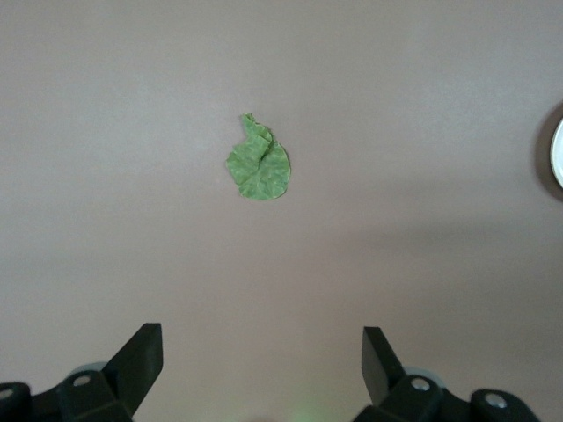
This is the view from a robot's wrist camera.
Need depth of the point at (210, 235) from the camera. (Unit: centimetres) About 62.4 centimetres.
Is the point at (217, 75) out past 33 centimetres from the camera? Yep
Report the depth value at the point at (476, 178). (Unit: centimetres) About 58.9 centimetres from the camera.
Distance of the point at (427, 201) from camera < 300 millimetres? Nope
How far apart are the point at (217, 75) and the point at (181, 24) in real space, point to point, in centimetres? roughly 9.9 centimetres
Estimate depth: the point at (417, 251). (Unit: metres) I'd say 0.617 metres.
